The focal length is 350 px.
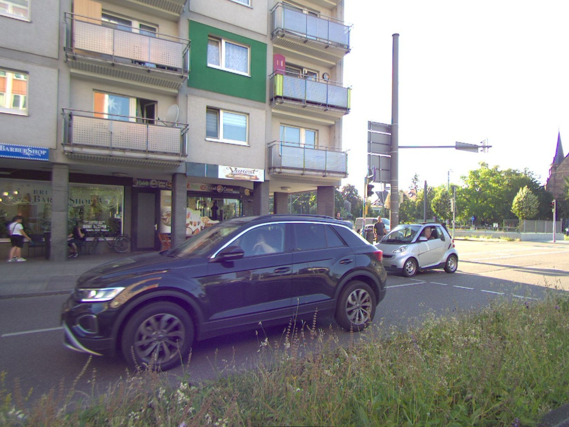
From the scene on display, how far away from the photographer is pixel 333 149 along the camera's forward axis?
15.8 m

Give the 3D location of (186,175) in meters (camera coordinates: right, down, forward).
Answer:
(-4.19, -1.56, 15.27)

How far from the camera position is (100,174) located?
14625mm

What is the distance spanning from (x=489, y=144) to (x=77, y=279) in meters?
23.9

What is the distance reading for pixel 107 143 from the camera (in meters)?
11.5

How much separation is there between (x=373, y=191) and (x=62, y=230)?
47.3 feet

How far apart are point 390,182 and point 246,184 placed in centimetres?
787

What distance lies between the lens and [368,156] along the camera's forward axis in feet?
62.6

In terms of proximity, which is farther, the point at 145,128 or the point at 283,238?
the point at 145,128

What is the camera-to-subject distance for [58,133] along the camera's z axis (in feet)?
37.3

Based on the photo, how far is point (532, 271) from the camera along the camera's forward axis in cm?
1029

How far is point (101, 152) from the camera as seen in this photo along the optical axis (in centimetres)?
1155

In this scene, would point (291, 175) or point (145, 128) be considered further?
point (291, 175)

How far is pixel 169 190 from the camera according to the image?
13.9 meters

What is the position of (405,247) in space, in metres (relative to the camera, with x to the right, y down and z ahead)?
(3.64, 0.96, 10.34)

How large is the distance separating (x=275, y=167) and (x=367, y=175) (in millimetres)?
4302

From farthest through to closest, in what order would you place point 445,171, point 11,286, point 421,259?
1. point 445,171
2. point 421,259
3. point 11,286

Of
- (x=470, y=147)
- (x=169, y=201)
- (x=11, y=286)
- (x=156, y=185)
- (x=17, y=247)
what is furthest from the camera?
(x=470, y=147)

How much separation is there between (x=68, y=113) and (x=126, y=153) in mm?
1945

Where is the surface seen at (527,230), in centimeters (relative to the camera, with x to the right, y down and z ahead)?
(2591, 171, 3631)

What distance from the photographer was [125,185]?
1516cm

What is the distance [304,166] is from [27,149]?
31.7 feet
